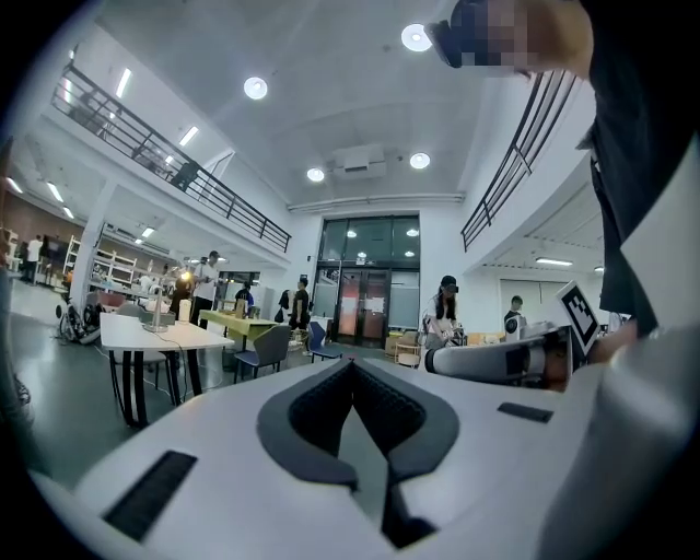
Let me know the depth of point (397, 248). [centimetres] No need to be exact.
495 cm.
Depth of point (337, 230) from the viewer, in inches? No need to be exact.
220 in.
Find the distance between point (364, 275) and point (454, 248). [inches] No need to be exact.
108 in.
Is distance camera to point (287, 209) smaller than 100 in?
No.
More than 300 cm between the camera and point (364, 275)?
Yes.
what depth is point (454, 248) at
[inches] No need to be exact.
169 in.
